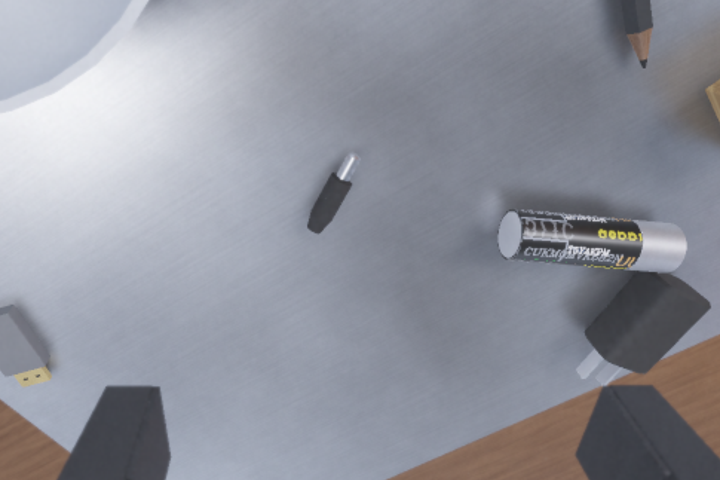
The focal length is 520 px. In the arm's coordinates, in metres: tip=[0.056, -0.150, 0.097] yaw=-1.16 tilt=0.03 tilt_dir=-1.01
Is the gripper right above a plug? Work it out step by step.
Plug: at (333, 195)
Where the gripper would land: (331, 211)
Gap right in the image ≈ 0.001 m
Gap up in the image ≈ 0.006 m
Image right, in the arm's axes = (cos(yaw), sin(yaw)) = (cos(-1.16), sin(-1.16)) = (0.399, -0.917)
Image up, in the arm's axes = (-sin(yaw), cos(yaw)) = (0.917, 0.399)
Move = gap right × image right + gap up × image up = 0.001 × (0.399, -0.917) + 0.006 × (0.917, 0.399) = (0.006, 0.001) m
New position = tip + move = (0.056, -0.150) + (0.006, 0.001) = (0.062, -0.149) m
Length of the move = √(0.006² + 0.001²) = 0.006 m
Lined up (within 0.02 m)? 0.006 < 0.02, so yes
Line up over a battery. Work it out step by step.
Battery: at (591, 241)
Where the gripper would land: (331, 211)
Gap right in the image ≈ 0.102 m
Gap up in the image ≈ -0.008 m
Image right, in the arm's axes = (cos(yaw), sin(yaw)) = (cos(-1.16), sin(-1.16)) = (0.399, -0.917)
Image up, in the arm's axes = (-sin(yaw), cos(yaw)) = (0.917, 0.399)
Move = gap right × image right + gap up × image up = 0.102 × (0.399, -0.917) + (-0.008) × (0.917, 0.399) = (0.033, -0.097) m
New position = tip + move = (0.056, -0.150) + (0.033, -0.097) = (0.089, -0.247) m
Length of the move = √(0.033² + (-0.097)²) = 0.102 m
Lined up before the move (within 0.02 m)? 0.102 ≥ 0.02, so no
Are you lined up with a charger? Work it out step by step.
Charger: at (642, 324)
Where the gripper would land: (331, 211)
Gap right in the image ≈ 0.136 m
Gap up in the image ≈ -0.049 m
Image right, in the arm's axes = (cos(yaw), sin(yaw)) = (cos(-1.16), sin(-1.16)) = (0.399, -0.917)
Image up, in the arm's axes = (-sin(yaw), cos(yaw)) = (0.917, 0.399)
Move = gap right × image right + gap up × image up = 0.136 × (0.399, -0.917) + (-0.049) × (0.917, 0.399) = (0.009, -0.144) m
New position = tip + move = (0.056, -0.150) + (0.009, -0.144) = (0.065, -0.294) m
Length of the move = √(0.009² + (-0.144)²) = 0.144 m
Lined up (within 0.02 m)? 0.144 ≥ 0.02, so no
